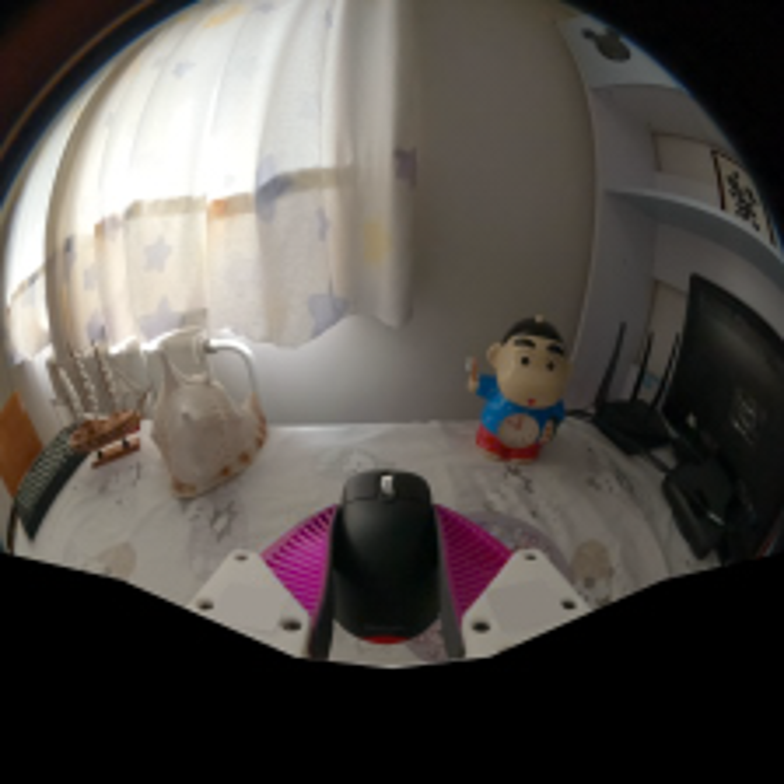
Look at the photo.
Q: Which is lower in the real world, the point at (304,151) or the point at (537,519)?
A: The point at (537,519).
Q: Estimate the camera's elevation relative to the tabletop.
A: 331 millimeters.
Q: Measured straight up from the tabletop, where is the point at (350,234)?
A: 306 millimeters.
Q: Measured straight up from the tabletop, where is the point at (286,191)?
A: 395 millimeters.
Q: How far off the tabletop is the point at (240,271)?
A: 251 millimeters.
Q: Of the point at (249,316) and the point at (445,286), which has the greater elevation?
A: The point at (445,286).
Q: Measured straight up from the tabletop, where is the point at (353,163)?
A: 465 millimeters.
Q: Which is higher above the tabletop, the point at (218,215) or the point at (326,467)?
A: The point at (218,215).
